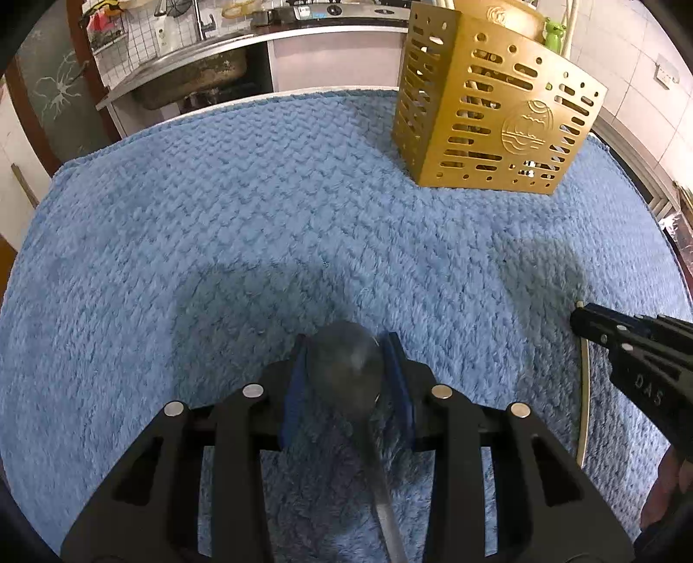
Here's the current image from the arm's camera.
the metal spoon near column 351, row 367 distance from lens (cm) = 11
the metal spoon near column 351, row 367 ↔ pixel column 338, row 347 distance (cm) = 1
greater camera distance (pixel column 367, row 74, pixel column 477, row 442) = pixel column 367, row 74
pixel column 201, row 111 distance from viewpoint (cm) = 25
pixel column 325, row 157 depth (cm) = 19
